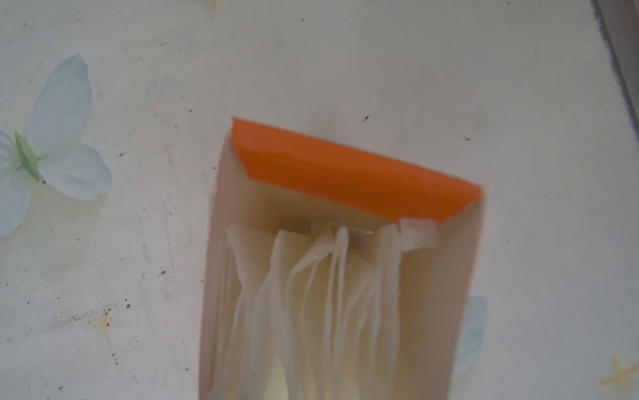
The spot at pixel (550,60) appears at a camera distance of 0.235 meters.
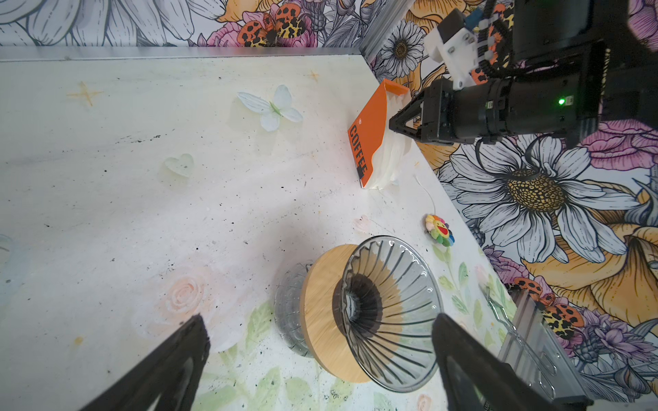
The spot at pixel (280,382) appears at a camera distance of 0.275 meters.
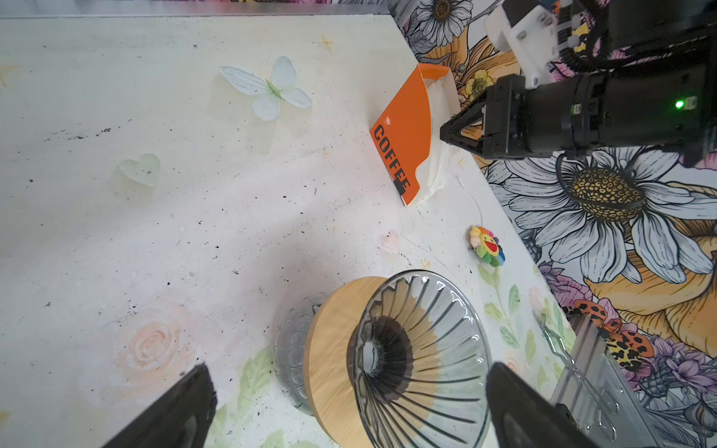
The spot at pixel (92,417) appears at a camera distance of 0.208 meters.
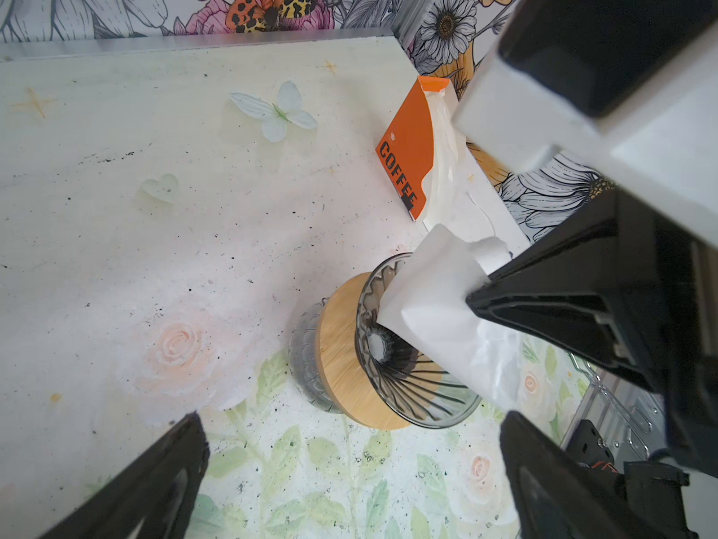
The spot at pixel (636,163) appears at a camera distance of 0.056 meters.
